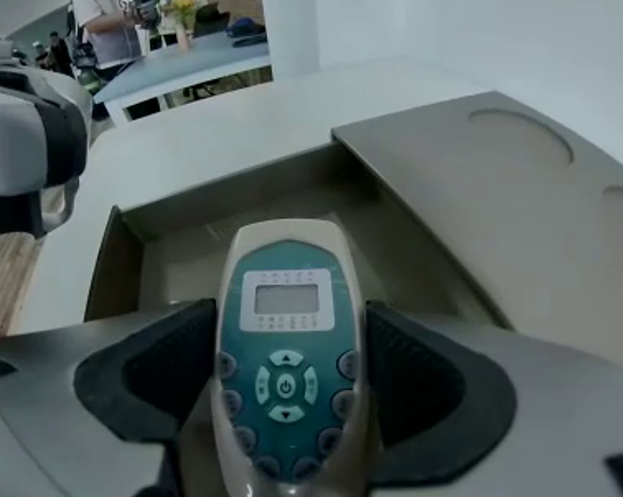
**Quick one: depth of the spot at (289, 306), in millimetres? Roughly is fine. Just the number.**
94

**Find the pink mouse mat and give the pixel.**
No pink mouse mat in this image

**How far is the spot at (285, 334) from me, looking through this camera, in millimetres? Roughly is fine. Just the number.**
90

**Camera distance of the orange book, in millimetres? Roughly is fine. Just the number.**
Not in the image

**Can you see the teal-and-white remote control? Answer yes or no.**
Yes

